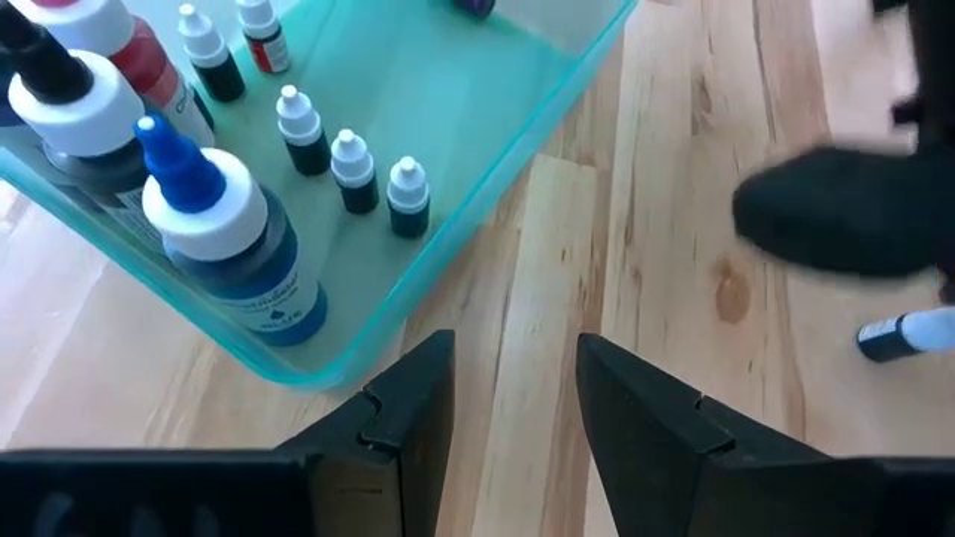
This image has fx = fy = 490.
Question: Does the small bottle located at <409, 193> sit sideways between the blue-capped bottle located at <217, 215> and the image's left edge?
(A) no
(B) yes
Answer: (A) no

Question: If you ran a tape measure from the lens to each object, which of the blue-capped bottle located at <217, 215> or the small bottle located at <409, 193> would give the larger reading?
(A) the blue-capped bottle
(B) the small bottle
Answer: (B) the small bottle

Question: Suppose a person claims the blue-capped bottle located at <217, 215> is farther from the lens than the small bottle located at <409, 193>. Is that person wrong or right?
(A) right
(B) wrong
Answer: (B) wrong

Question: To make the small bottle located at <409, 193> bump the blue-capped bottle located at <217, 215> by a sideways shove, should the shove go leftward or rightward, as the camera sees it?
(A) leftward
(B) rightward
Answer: (A) leftward

